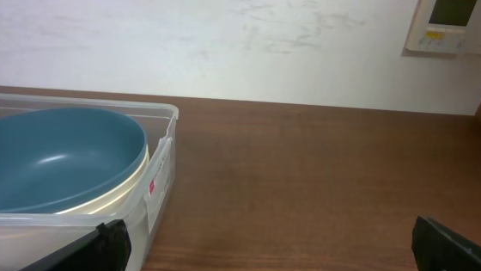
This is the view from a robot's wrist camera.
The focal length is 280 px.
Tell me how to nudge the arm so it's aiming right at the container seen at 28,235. left: 0.164 metres, down: 0.074 metres
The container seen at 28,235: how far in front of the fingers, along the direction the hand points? roughly 0.072 metres
